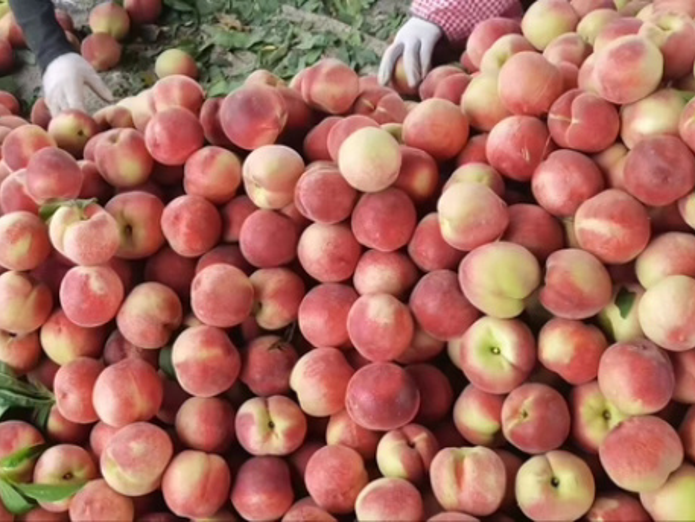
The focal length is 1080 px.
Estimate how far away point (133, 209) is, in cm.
104.2
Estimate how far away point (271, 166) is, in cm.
101.3
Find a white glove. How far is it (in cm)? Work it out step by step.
Position in the image: (72, 84)
Opposite edges: (41, 79), (111, 92)
Size in pixels = √((111 − 41)² + (92 − 79)²) = 71 px
Actual size ≈ 9.9 cm
Distance = focal length × actual size / size in pixels = 1080 × 9.9 / 71 = 150.6 cm
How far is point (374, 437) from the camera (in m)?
0.978
